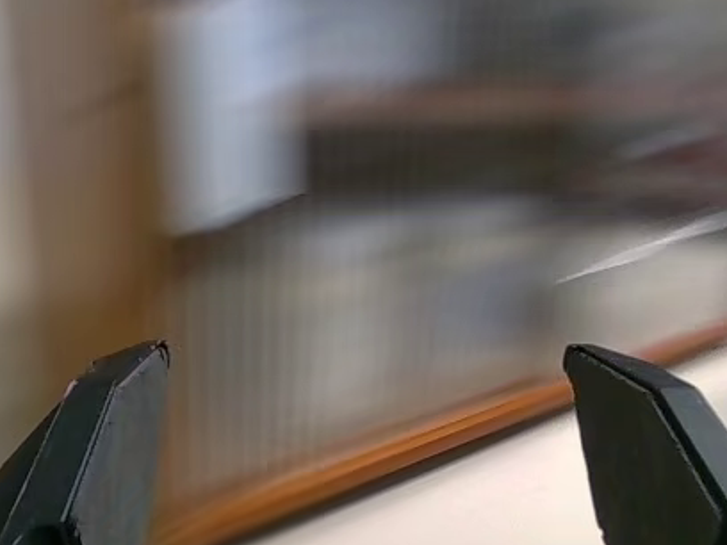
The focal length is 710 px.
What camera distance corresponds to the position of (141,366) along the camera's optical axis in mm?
91

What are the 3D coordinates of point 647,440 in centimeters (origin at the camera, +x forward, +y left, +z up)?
(8.5, -3.4, -2.0)

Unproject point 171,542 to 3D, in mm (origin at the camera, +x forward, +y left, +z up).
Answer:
(215, 61, -87)

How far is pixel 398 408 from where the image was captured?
10.98 inches

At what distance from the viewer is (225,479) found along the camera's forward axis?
241mm

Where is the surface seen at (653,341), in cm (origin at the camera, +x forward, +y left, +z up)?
(36.7, -14.9, -3.6)

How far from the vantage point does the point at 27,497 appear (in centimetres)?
6.5

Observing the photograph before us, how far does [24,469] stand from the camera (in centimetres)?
6.8

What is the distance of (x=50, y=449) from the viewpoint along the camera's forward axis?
0.233ft

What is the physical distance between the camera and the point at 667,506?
3.09 inches

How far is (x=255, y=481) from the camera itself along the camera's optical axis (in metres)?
0.248

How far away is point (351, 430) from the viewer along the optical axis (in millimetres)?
268

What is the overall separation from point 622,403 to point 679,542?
21 millimetres

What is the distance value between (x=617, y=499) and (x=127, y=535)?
6.3 cm
